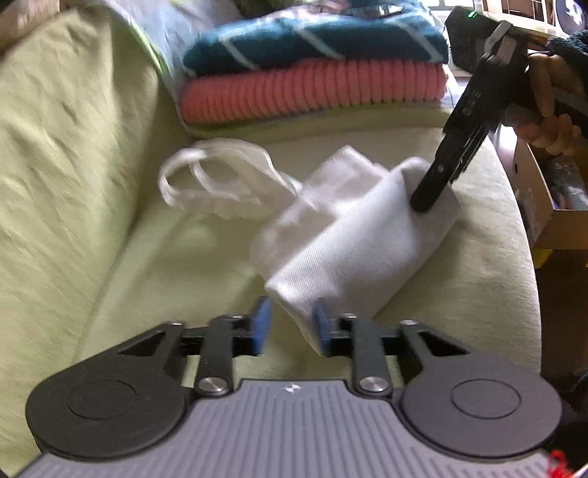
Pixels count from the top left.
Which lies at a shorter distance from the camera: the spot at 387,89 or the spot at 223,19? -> The spot at 387,89
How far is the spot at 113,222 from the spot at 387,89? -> 484 millimeters
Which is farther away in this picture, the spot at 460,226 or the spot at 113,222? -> The spot at 113,222
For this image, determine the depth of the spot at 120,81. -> 354 millimeters
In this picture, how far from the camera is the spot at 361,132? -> 389 millimeters
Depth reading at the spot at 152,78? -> 404 millimeters
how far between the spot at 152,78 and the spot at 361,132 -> 395 millimeters
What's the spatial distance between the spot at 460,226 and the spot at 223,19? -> 769 millimeters
